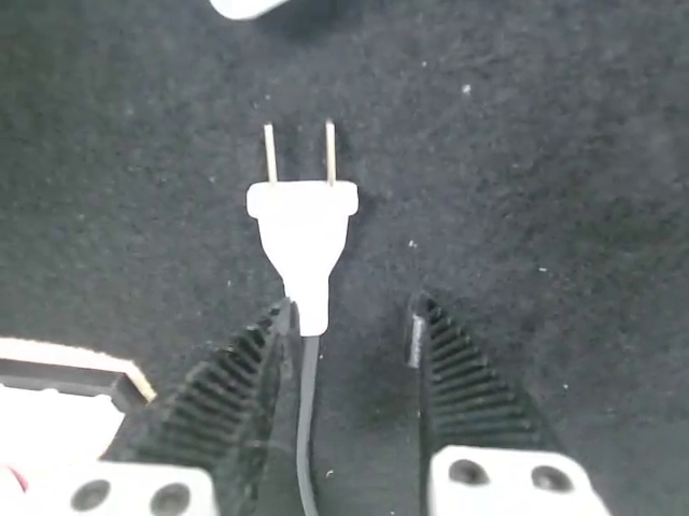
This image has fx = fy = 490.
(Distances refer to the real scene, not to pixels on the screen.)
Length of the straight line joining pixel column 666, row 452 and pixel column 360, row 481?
9.8 cm.

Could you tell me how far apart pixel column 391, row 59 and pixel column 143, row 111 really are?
5.5 cm.

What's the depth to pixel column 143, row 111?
10.8 cm.

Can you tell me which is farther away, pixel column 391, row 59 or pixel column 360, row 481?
Pixel column 360, row 481.

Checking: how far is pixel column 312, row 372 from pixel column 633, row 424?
9.9 cm.

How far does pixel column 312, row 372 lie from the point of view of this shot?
13.7 cm.

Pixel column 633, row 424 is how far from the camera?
14.9 cm.

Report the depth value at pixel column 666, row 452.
15.4 cm.

